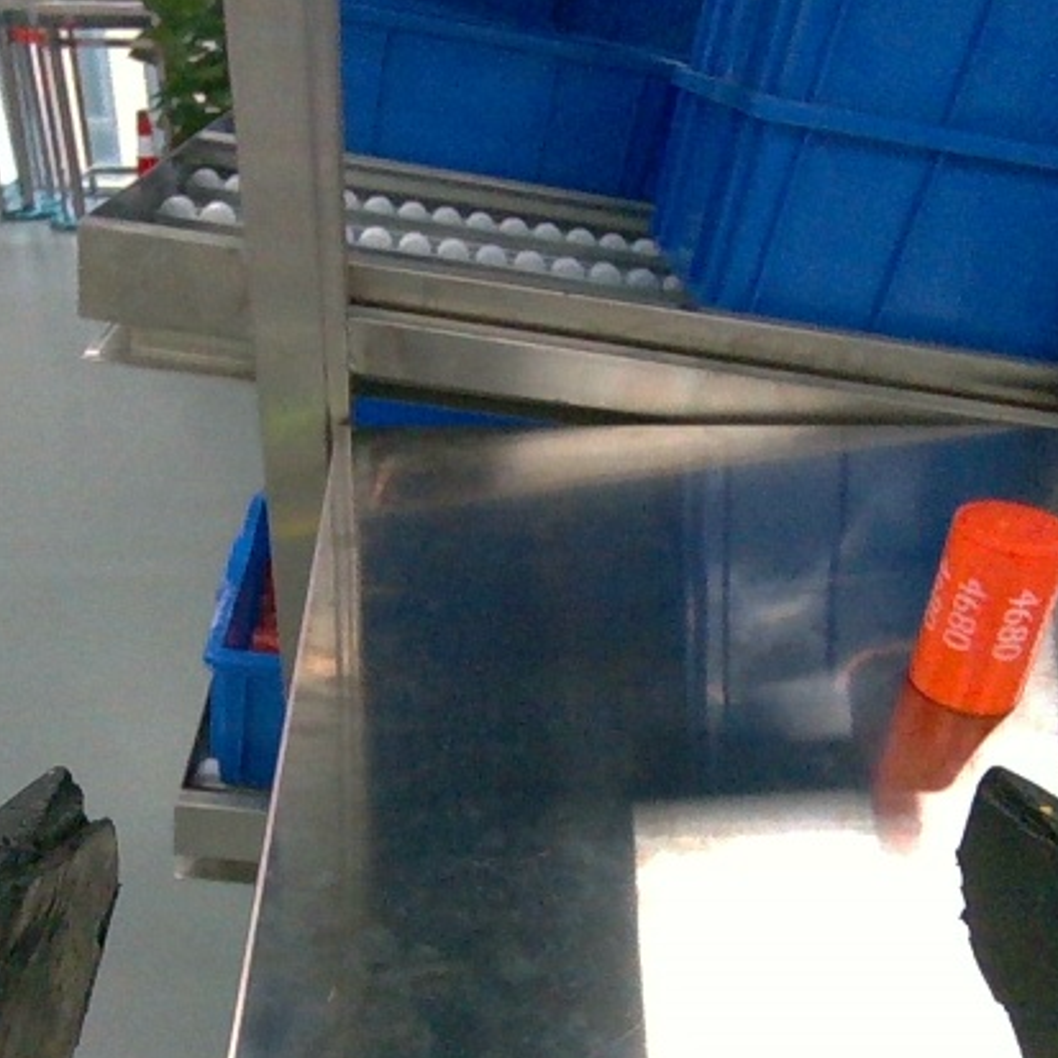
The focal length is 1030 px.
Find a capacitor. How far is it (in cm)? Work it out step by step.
Pixel: (990, 605)
Edge pixels: (955, 710), (1024, 503)
Size in pixels = sqrt((1024 - 955)**2 + (710 - 503)**2) = 218 px
Real size ~ 9.5 cm
Distance from the camera = focal length * real size / size in pixels = 1030 * 9.5 / 218 = 44.9 cm
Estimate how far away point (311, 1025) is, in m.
0.318
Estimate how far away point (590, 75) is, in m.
1.152
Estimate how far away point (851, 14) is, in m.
0.712
